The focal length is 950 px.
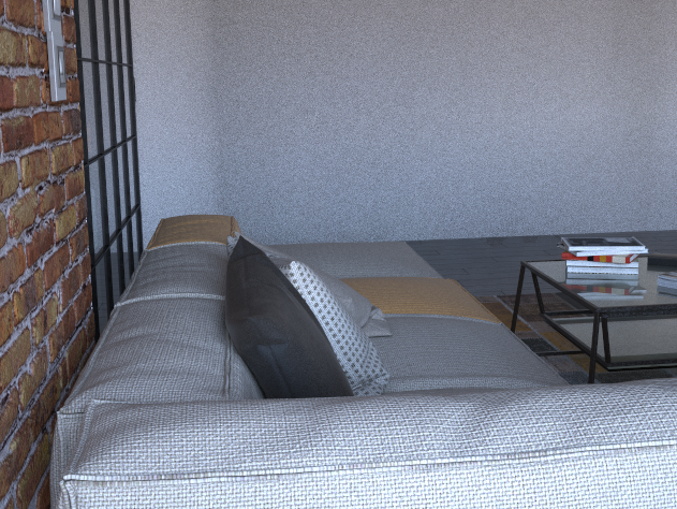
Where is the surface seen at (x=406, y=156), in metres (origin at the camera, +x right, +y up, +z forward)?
(0.45, 0.66, 6.36)

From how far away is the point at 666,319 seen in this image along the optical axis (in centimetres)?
352

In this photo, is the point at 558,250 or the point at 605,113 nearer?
the point at 558,250

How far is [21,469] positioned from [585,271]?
91.8 inches

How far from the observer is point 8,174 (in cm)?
144

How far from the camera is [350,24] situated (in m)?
6.17

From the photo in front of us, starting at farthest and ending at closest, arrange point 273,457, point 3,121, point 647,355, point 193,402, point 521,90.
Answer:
1. point 521,90
2. point 647,355
3. point 3,121
4. point 193,402
5. point 273,457

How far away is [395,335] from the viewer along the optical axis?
8.33 feet

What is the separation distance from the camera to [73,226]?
1.99m

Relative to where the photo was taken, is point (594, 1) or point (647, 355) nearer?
point (647, 355)

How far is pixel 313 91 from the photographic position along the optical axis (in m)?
6.22

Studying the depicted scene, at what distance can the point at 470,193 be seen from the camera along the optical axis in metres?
6.46

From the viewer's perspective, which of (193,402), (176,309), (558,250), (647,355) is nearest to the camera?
(193,402)

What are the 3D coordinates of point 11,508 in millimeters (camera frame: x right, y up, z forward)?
(-473, -367, 1394)

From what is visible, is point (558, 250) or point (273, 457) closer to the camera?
point (273, 457)

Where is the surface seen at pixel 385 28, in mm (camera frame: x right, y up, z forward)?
(310, 1480, 6197)

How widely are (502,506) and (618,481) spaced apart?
0.15 metres

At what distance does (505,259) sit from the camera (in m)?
5.75

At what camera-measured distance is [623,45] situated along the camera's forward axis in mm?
6389

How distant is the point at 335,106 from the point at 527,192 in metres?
1.45

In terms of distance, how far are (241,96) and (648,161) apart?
283cm

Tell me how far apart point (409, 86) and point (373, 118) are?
0.32 meters

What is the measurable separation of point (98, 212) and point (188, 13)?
8.77 ft
